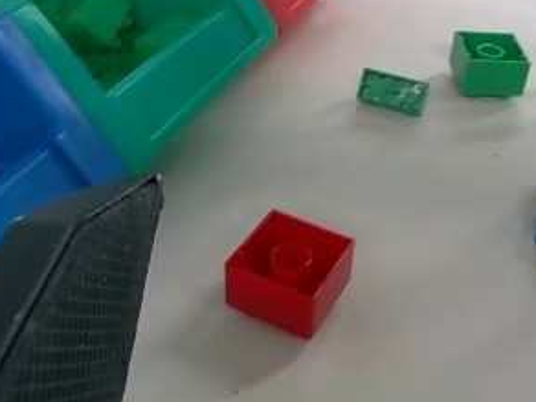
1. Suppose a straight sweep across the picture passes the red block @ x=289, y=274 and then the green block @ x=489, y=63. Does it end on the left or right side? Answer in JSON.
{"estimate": "right"}
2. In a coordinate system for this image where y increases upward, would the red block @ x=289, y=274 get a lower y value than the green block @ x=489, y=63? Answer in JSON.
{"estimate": "yes"}
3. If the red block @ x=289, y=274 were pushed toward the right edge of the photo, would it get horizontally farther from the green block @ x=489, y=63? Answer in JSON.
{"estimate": "no"}
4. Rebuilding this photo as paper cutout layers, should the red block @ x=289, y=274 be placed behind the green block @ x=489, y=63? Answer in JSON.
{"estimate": "no"}
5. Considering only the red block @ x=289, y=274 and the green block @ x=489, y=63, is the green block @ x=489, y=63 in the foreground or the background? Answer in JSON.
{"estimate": "the background"}
